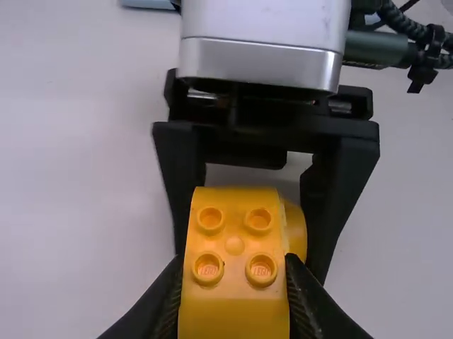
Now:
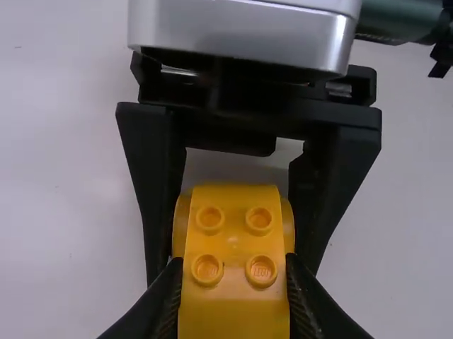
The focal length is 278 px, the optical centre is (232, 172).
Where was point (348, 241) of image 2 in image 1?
[357, 247]
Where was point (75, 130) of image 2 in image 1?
[111, 150]
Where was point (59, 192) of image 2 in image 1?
[99, 203]
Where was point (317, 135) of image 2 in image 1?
[324, 150]
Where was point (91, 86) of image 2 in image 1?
[124, 112]
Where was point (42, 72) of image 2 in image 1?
[82, 101]
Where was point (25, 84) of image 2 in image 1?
[68, 111]
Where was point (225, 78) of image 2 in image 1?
[245, 103]
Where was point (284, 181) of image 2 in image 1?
[296, 193]
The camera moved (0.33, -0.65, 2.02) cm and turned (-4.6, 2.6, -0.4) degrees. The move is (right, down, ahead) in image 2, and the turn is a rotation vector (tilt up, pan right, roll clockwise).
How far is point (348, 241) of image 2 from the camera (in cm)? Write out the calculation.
In image 1: (357, 247)
Lens distortion: small
Without the rotation = (357, 247) rotated by (4.6, -2.6, 0.4) degrees = (340, 223)
Disparity in y = 223 − 241 = -18 px
Pixels from centre = 223 − 172 = 51 px
Depth = (focal length × move down − pixels from centre × move ahead) ÷ disparity = (278 × (-0.65) − 51 × 2.02) ÷ (-18) = (-180.7 − 103.02) ÷ (-18) = -283.72 ÷ (-18) = 15.8 cm
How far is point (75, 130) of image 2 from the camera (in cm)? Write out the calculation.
In image 1: (111, 150)
Lens distortion: small
Without the rotation = (111, 150) rotated by (4.6, -2.6, 0.4) degrees = (95, 126)
Disparity in x = 95 − 75 = 20 px
Pixels from centre = 95 − 232 = -137 px
Depth = (focal length × move right − pixels from centre × move ahead) ÷ disparity = (278 × 0.33 − (-137) × 2.02) ÷ 20 = (91.74 − (-276.74)) ÷ 20 = 368.48 ÷ 20 = 18.4 cm
